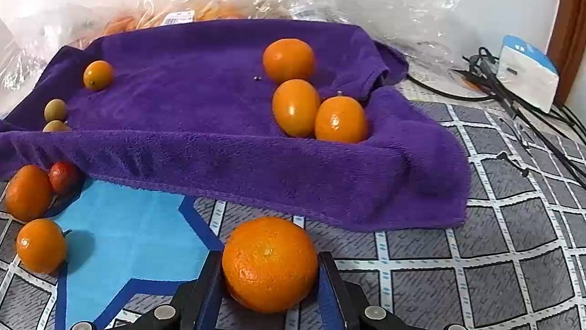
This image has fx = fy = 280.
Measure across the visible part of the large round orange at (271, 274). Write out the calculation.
Actual span: about 3.9 cm
Edges: (260, 217), (279, 313)
Apparent span = sqrt((279 - 260)^2 + (313 - 217)^2) = 98 px
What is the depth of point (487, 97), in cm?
22.4
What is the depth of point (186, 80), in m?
0.238
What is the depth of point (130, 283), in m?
0.122
